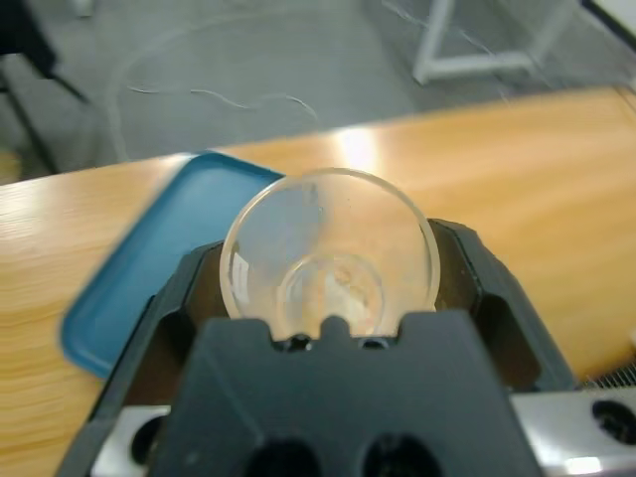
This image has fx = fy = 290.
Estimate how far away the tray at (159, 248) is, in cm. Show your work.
Actual size ≈ 24.0 cm
Edge pixels: (69, 358), (240, 161)
Apparent size = √((240 − 69)² + (358 − 161)²) = 261 px
Distance from the camera = focal length × actual size ÷ apparent size = 290 × 24.0 ÷ 261 = 26.7 cm
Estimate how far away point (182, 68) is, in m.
1.59
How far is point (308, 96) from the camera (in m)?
1.52
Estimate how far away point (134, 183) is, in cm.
32.2
